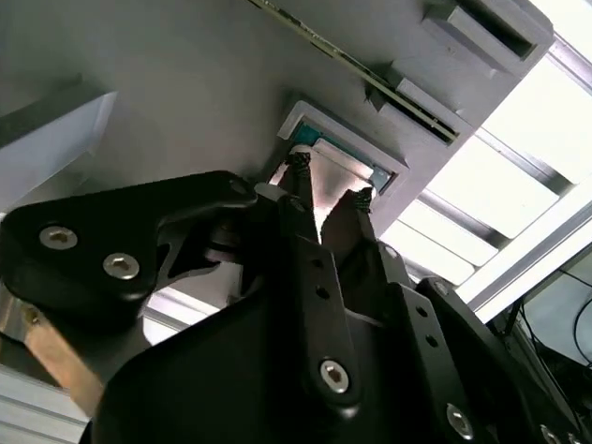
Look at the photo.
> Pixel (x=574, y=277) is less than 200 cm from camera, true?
Yes.
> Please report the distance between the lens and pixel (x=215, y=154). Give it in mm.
172 mm.
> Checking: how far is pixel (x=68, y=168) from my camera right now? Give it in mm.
178 mm.
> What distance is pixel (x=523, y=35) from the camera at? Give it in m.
0.12 m.
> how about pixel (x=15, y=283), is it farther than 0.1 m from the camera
No.
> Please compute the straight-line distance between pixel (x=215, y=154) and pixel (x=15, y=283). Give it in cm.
12 cm.
